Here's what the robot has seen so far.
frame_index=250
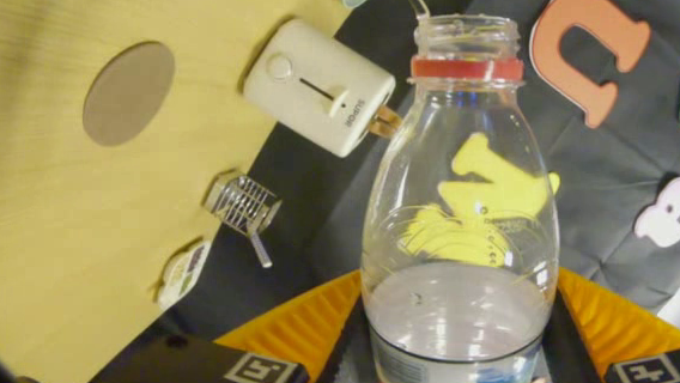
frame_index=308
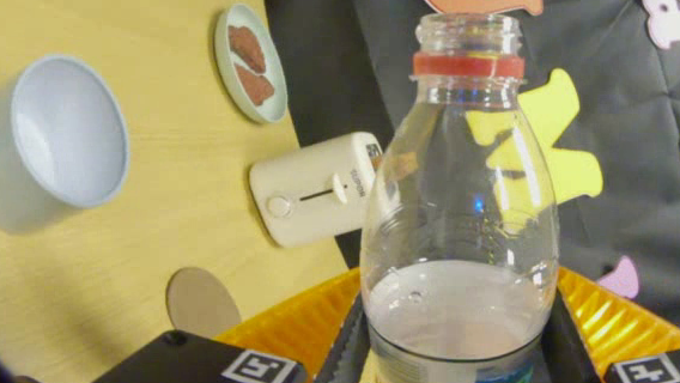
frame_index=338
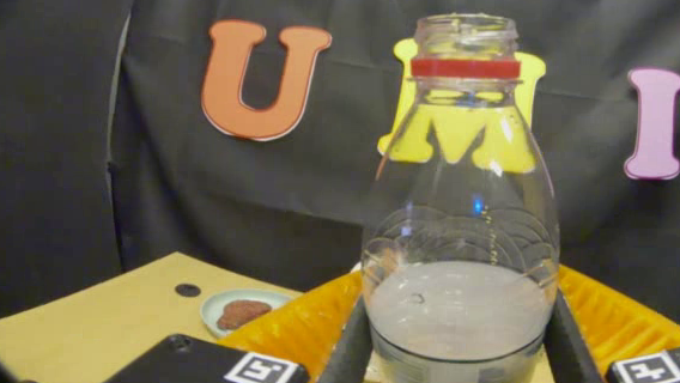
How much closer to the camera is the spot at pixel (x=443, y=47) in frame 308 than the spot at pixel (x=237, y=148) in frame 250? 0.550 m.
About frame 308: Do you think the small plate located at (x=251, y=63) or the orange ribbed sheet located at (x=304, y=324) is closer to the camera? The orange ribbed sheet.
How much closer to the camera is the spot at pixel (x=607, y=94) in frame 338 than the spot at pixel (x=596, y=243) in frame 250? 0.232 m.
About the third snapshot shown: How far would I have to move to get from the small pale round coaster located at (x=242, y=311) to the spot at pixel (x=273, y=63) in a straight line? About 0.626 m.
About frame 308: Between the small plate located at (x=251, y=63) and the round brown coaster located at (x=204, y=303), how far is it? About 0.451 m.
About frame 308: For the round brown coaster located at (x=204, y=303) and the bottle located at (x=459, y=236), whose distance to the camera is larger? The round brown coaster.
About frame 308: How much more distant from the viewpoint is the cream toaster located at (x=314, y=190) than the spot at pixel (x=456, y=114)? About 0.407 m.
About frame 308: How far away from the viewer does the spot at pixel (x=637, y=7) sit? About 0.717 m.
